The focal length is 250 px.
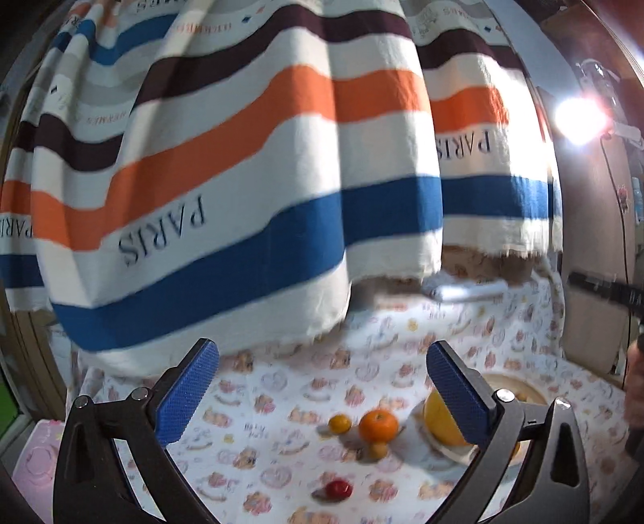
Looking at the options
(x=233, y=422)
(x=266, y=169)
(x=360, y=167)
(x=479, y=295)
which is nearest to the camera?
(x=266, y=169)

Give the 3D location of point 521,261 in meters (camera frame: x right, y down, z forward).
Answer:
(0.390, -0.015, 0.365)

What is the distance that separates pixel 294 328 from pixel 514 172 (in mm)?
354

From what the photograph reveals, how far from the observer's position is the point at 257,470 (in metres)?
0.213

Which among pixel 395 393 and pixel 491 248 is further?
pixel 395 393

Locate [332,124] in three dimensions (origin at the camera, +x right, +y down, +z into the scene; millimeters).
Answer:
(12, -152, 230)

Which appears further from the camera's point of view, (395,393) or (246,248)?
(395,393)

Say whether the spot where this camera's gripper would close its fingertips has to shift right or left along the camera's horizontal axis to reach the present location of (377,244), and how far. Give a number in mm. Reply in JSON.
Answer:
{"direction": "right", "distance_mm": 65}

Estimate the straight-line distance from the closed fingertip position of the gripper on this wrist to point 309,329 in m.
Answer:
0.078

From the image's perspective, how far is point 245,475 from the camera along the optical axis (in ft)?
0.666

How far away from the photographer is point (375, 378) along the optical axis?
1.090 feet

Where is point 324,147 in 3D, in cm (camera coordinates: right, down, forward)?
(0.4, -11.2, 20.9)

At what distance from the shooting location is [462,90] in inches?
10.19

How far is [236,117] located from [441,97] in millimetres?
329

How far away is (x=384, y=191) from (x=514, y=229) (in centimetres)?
20.7

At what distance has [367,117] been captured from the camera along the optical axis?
0.794 feet

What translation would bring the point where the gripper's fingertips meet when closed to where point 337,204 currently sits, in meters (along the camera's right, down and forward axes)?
(0.016, -0.095, 0.094)

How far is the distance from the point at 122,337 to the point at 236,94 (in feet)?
1.047

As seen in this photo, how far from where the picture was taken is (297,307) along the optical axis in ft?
0.673

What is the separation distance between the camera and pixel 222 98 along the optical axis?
0.729 ft

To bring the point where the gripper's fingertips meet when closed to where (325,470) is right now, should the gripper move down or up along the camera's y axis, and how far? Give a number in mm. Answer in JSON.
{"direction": "down", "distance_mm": 196}

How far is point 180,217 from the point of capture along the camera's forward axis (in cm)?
23.9

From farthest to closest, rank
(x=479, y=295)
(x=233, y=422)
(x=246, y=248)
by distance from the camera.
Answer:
(x=479, y=295) > (x=233, y=422) > (x=246, y=248)

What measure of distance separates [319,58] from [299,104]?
9.8cm

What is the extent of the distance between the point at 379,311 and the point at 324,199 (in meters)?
0.190

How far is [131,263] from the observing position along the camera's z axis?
0.743 ft
